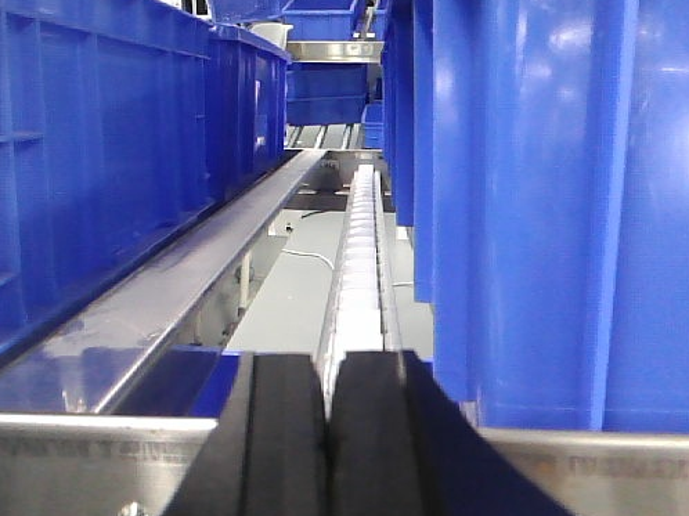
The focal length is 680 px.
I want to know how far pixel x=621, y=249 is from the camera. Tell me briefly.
About 184 millimetres.
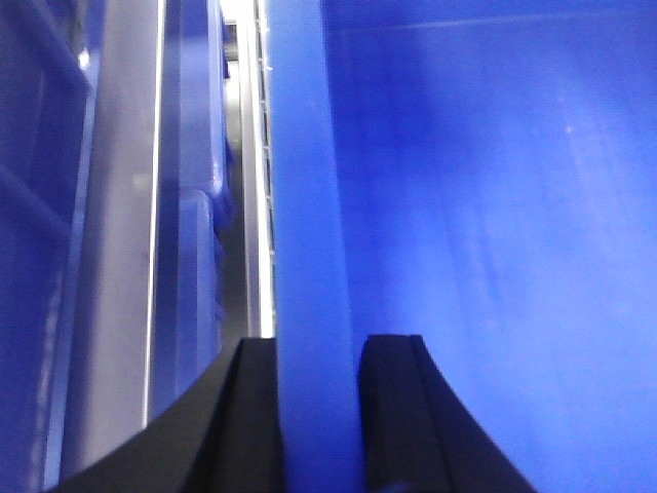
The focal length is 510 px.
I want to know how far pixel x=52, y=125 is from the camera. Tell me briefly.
About 283 millimetres.
